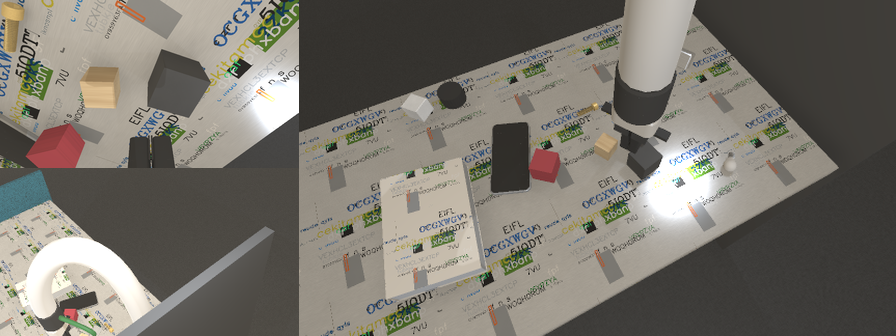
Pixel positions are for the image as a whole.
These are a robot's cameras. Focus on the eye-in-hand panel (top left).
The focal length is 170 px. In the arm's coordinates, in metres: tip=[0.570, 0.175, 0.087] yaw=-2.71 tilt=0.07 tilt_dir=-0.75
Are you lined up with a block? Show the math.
Block: at (176, 84)
Going straight down, the gripper lands at: (150, 87)
Error right in the image ~ 0.024 m
Error up in the image ~ 0.030 m
Image right, in the arm's axes = (cos(yaw), sin(yaw)) = (cos(-2.71), sin(-2.71)) = (-0.908, -0.418)
Image up, in the arm's axes = (-sin(yaw), cos(yaw)) = (0.418, -0.908)
Move = error right * image right + error up * image up = 0.024 * (-0.908, -0.418) + 0.030 * (0.418, -0.908) = (-0.009, -0.037) m
New position = tip + move = (0.570, 0.175) + (-0.009, -0.037) = (0.561, 0.138) m
Length of the move = sqrt((-0.009)**2 + (-0.037)**2) = 0.038 m
Lined up (within 0.02 m)? 0.038 >= 0.02, so no
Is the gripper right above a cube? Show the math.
Cube: at (101, 87)
Going straight down, the gripper lands at: (150, 87)
Error right in the image ~ -0.045 m
Error up in the image ~ 0.021 m
Image right, in the arm's axes = (cos(yaw), sin(yaw)) = (cos(-2.71), sin(-2.71)) = (-0.908, -0.418)
Image up, in the arm's axes = (-sin(yaw), cos(yaw)) = (0.418, -0.908)
Move = error right * image right + error up * image up = -0.045 * (-0.908, -0.418) + 0.021 * (0.418, -0.908) = (0.050, 0.000) m
New position = tip + move = (0.570, 0.175) + (0.050, 0.000) = (0.620, 0.175) m
Length of the move = sqrt(0.050**2 + 0.000**2) = 0.050 m
Lined up (within 0.02 m)? 0.050 >= 0.02, so no
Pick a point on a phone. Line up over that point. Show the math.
Phone: at (16, 142)
Going straight down, the gripper lands at: (150, 87)
Error right in the image ~ -0.188 m
Error up in the image ~ -0.081 m
Image right, in the arm's axes = (cos(yaw), sin(yaw)) = (cos(-2.71), sin(-2.71)) = (-0.908, -0.418)
Image up, in the arm's axes = (-sin(yaw), cos(yaw)) = (0.418, -0.908)
Move = error right * image right + error up * image up = -0.188 * (-0.908, -0.418) + (-0.081) * (0.418, -0.908) = (0.137, 0.152) m
New position = tip + move = (0.570, 0.175) + (0.137, 0.152) = (0.707, 0.327) m
Length of the move = sqrt(0.137**2 + 0.152**2) = 0.205 m
Lined up before the move (within 0.02 m)? 0.205 >= 0.02, so no
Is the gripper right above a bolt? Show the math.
Bolt: at (11, 24)
Going straight down, the gripper lands at: (150, 87)
Error right in the image ~ -0.120 m
Error up in the image ~ 0.076 m
Image right, in the arm's axes = (cos(yaw), sin(yaw)) = (cos(-2.71), sin(-2.71)) = (-0.908, -0.418)
Image up, in the arm's axes = (-sin(yaw), cos(yaw)) = (0.418, -0.908)
Move = error right * image right + error up * image up = -0.120 * (-0.908, -0.418) + 0.076 * (0.418, -0.908) = (0.141, -0.019) m
New position = tip + move = (0.570, 0.175) + (0.141, -0.019) = (0.711, 0.156) m
Length of the move = sqrt(0.141**2 + (-0.019)**2) = 0.142 m
Lined up (within 0.02 m)? 0.142 >= 0.02, so no
